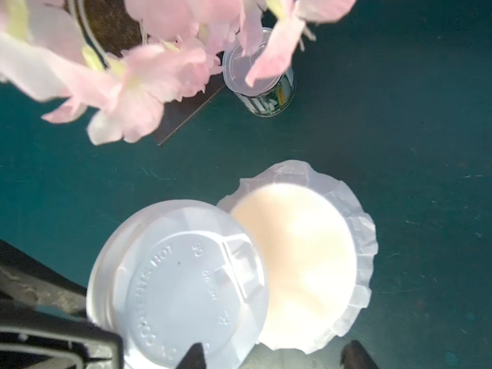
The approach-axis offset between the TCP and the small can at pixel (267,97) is 27.6 cm.
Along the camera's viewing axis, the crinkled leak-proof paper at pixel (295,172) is 18.0 cm out.
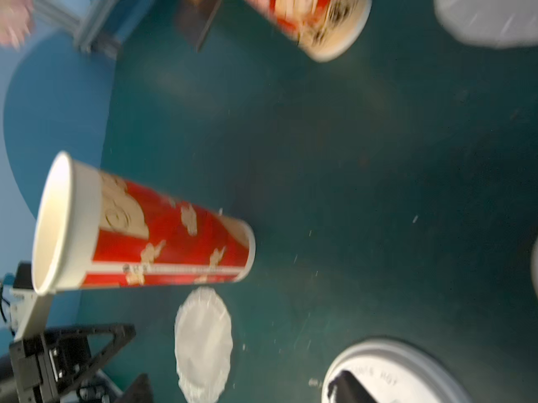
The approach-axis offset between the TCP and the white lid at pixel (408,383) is 4.8 cm.
